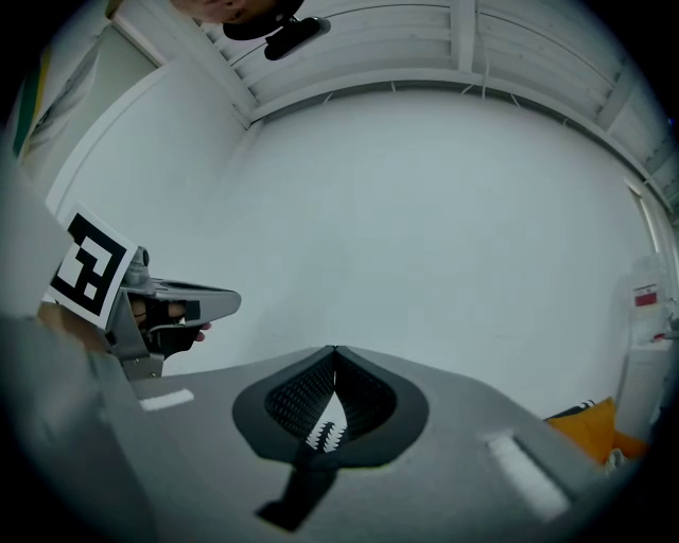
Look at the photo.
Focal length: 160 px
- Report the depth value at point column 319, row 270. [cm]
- 60.0 cm
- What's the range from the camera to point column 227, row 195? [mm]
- 930 mm
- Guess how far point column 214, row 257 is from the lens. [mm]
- 789 mm
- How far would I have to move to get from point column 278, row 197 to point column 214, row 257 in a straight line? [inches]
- 19.7 in
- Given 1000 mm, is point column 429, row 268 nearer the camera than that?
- Yes
